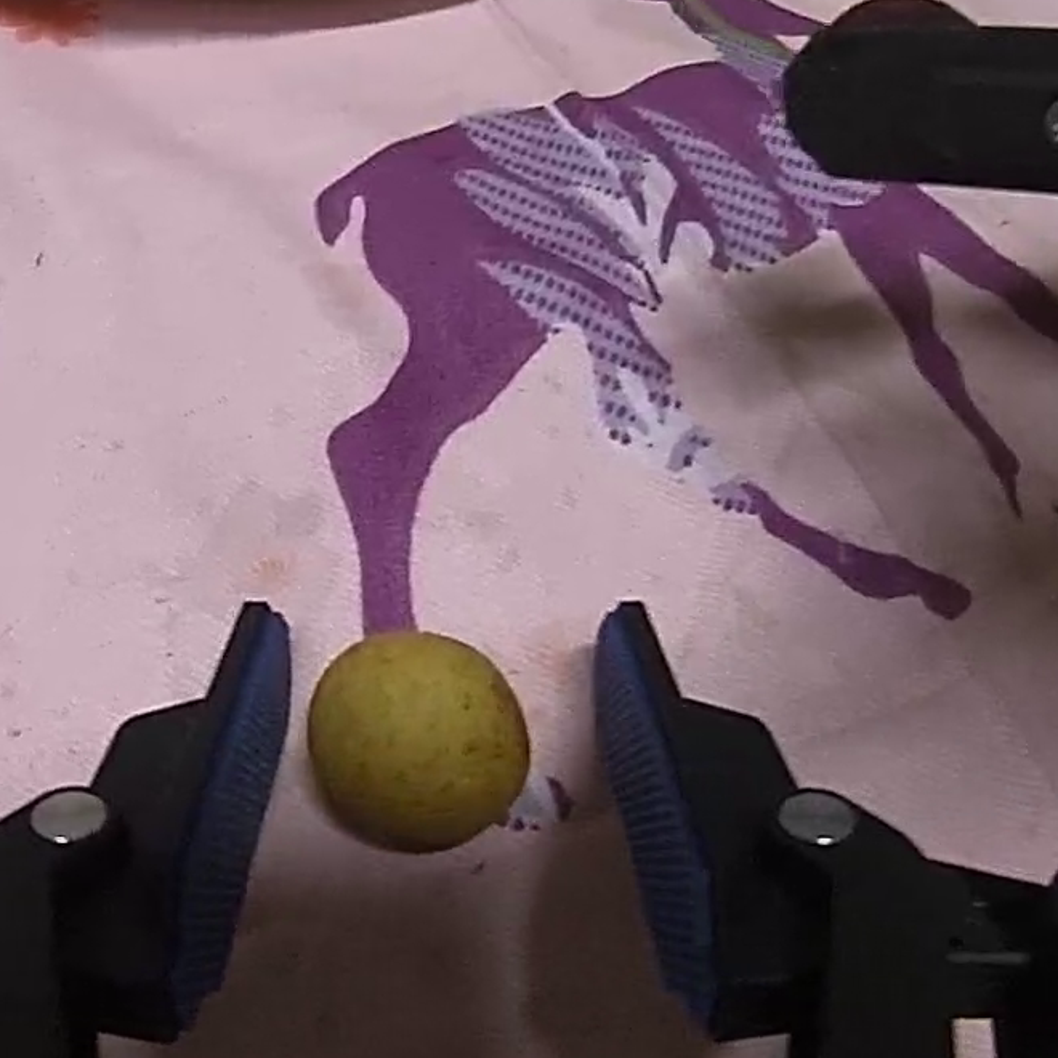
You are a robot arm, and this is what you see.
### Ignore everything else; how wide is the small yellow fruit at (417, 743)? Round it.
3 centimetres

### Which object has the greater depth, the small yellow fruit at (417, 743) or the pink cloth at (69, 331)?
The pink cloth

